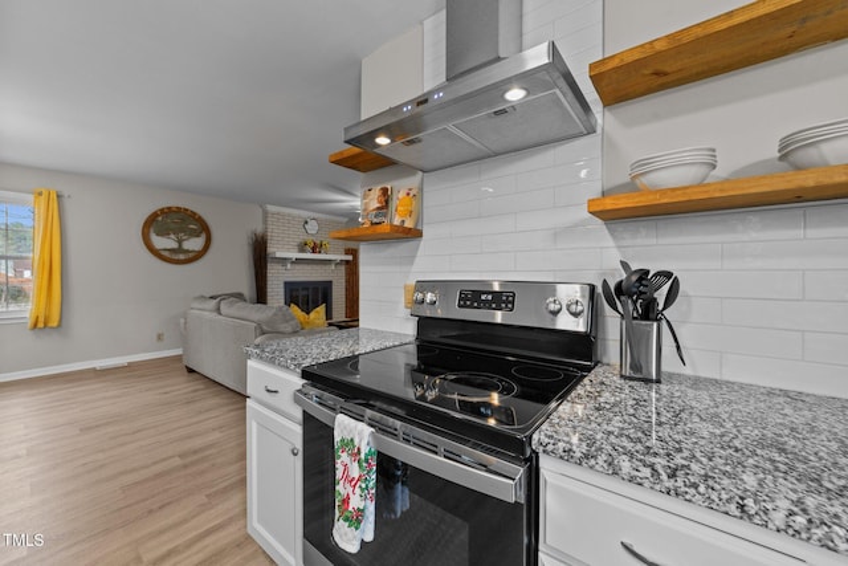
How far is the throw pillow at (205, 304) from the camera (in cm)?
402.0
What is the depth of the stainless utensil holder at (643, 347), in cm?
98.9
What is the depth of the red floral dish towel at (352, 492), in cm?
92.5
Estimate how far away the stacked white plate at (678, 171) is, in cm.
93.2
